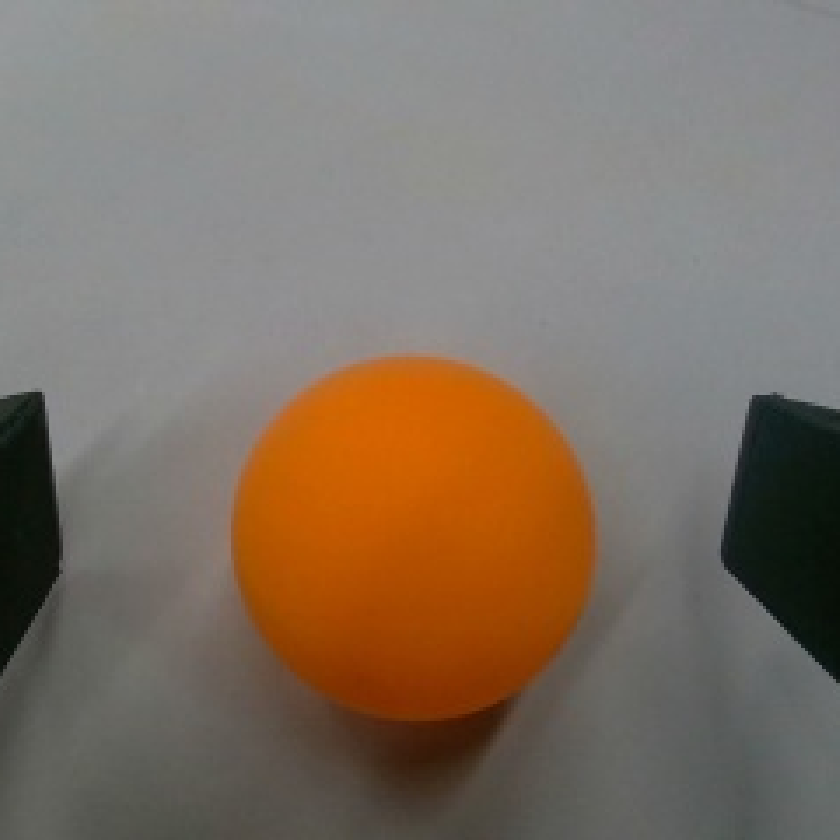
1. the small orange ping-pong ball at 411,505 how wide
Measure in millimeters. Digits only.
37
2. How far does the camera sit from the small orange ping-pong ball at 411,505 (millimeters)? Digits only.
73
